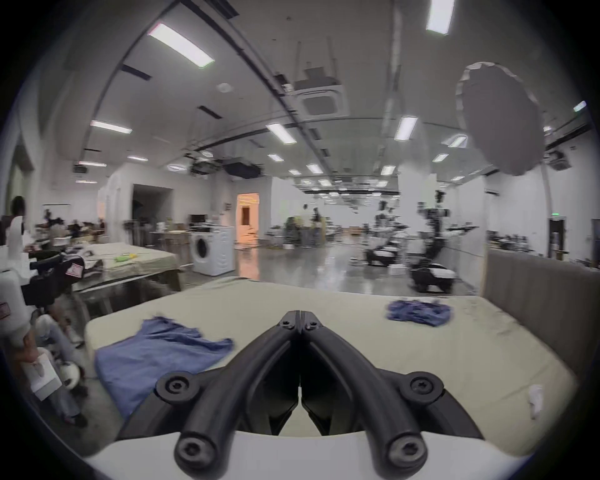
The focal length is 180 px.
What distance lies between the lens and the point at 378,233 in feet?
13.003

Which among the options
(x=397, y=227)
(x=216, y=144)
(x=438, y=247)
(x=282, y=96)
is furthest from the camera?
(x=216, y=144)

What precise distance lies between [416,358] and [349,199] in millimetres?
8043

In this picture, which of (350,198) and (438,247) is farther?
(350,198)

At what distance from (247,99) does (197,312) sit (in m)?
6.015

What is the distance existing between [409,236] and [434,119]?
5.161 metres

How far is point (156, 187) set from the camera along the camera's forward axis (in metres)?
5.038

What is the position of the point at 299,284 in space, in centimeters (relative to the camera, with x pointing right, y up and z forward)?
(-0.8, -68.0, 270.2)

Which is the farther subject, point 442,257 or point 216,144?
point 216,144

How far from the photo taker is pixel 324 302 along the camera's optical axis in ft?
3.159

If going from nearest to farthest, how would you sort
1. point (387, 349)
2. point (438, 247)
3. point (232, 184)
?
point (387, 349) < point (438, 247) < point (232, 184)

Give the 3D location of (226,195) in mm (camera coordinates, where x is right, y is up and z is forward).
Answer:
(-3252, 1987, 7244)

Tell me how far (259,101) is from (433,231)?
5788 millimetres

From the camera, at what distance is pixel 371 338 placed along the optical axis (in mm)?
588

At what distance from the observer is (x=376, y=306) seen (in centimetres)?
88.3

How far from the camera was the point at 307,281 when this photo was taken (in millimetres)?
2900

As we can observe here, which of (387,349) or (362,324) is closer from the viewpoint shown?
(387,349)

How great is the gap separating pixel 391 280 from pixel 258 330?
2809mm

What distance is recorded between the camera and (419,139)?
483.8 centimetres

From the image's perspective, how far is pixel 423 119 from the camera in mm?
4522

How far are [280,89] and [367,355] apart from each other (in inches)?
189.60

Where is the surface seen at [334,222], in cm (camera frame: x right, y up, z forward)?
(154.8, 78.7, 779.2)

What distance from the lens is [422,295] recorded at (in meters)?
2.063
